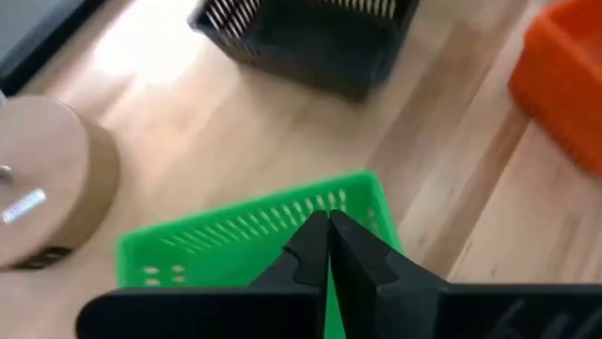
A string stretched from the spot at 224,114 to the spot at 316,282 would measure 23.3 cm.
distance from the spot at 57,301 to the spot at 131,112 is roughly 16.3 cm
In this image, the depth of the spot at 308,86 is roughly 26.9 cm.
The distance between the lens and the spot at 57,301 is 22.9 cm.
Looking through the camera, the spot at 224,114 is about 26.8 cm away.
